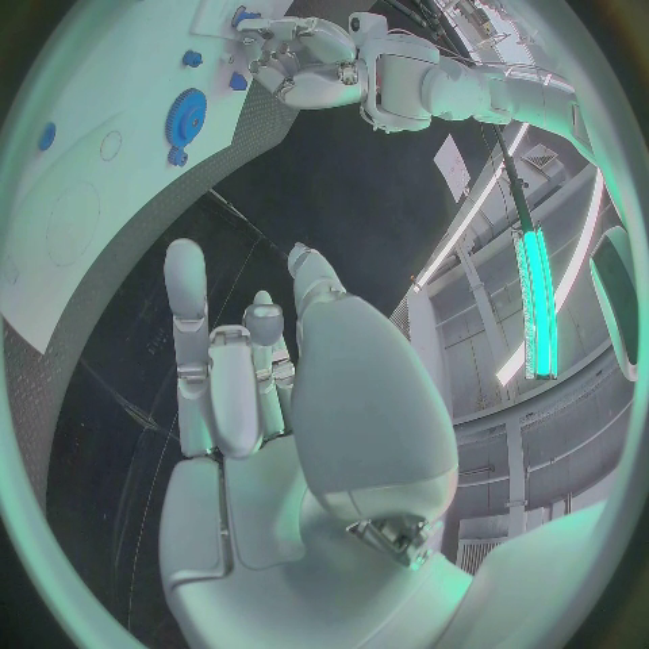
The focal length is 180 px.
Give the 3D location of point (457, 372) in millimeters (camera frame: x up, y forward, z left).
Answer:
(-580, 2207, -2064)

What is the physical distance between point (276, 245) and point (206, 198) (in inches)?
17.94

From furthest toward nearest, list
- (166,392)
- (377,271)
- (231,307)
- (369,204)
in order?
(377,271) > (369,204) > (231,307) > (166,392)

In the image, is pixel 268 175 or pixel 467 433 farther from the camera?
pixel 467 433

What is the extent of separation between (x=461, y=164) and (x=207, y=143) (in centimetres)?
135.2

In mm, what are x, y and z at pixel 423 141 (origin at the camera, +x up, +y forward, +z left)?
(828, 728, -594)

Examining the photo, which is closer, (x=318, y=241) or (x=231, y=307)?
(x=231, y=307)

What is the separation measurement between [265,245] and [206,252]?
334 millimetres

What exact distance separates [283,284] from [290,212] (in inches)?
12.70

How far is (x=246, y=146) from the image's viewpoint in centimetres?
34.2

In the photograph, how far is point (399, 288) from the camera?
120.6 cm

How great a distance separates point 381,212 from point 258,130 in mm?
807

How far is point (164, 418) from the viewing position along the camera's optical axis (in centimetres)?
49.6

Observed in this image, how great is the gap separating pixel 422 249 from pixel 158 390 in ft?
5.029

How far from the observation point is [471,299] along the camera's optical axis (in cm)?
221.5

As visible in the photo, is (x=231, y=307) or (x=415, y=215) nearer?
(x=231, y=307)

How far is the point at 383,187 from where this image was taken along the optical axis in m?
0.874

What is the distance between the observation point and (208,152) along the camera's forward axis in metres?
0.224

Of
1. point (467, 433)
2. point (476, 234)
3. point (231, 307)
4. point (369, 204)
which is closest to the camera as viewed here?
point (231, 307)

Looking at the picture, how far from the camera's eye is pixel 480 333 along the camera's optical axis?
202.8 cm

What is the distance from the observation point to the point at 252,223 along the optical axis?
0.920 metres

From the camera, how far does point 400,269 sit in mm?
1134

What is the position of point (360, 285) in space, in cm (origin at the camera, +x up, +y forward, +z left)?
(20.0, 117.2, -27.5)
